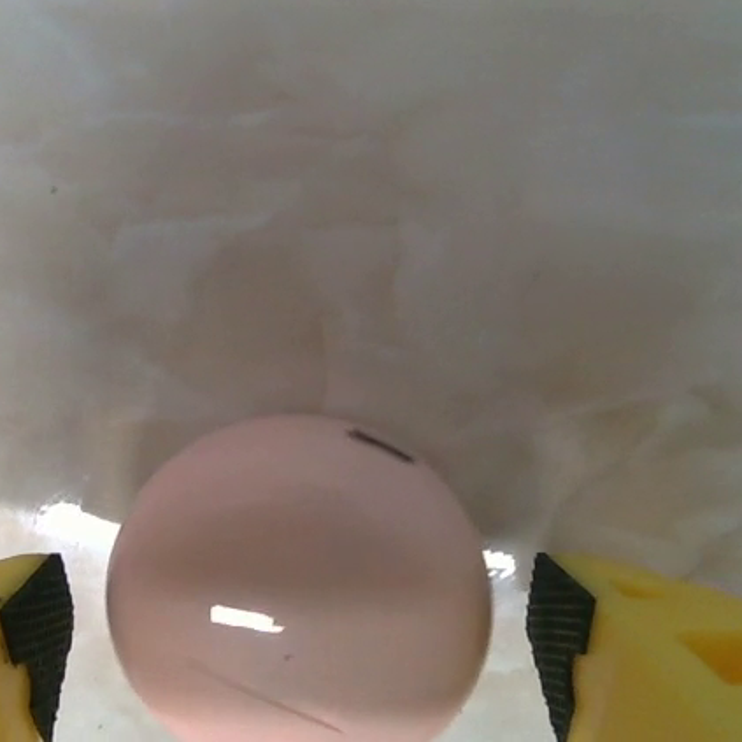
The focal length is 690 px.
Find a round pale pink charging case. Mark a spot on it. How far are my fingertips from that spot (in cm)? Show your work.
Where the fingertips would meet: at (301, 589), depth ≈ 9.3 cm
Round pale pink charging case: at (299, 593), depth ≈ 8.0 cm
Forward = object depth − fingertip depth = 8.0 − 9.3 = -1.3 cm
Right of the fingertips ≈ 0.0 cm
Down from the fingertips ≈ -0.4 cm
Distance = √(forward² + right² + down²) = √((-1.3)² + 0.0² + (-0.4)²) = 1.4 cm
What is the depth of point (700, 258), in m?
0.082
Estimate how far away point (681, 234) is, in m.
0.082
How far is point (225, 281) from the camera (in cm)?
9.1
